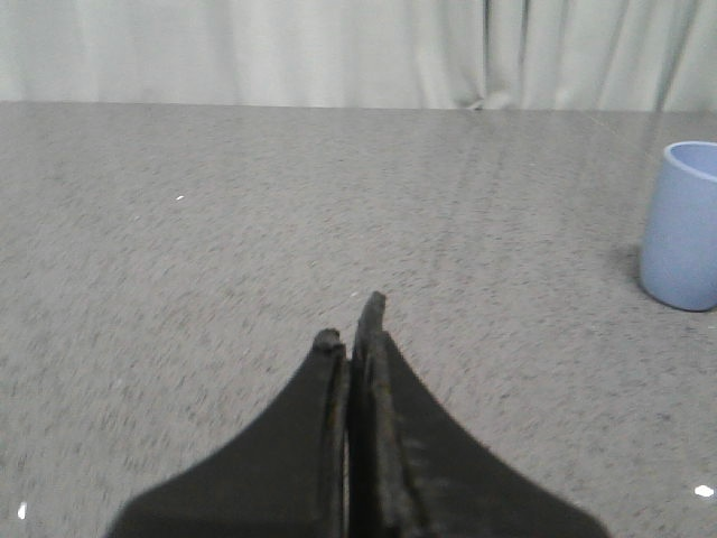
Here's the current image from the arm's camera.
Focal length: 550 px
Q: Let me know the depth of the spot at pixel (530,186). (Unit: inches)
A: 22.7
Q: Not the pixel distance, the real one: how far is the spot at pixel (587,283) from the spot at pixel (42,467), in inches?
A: 14.7
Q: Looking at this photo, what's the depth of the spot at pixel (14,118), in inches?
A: 26.3
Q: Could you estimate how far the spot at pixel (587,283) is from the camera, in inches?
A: 16.7
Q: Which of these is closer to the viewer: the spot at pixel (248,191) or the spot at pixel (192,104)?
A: spot at pixel (248,191)
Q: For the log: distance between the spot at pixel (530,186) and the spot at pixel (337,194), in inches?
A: 8.1
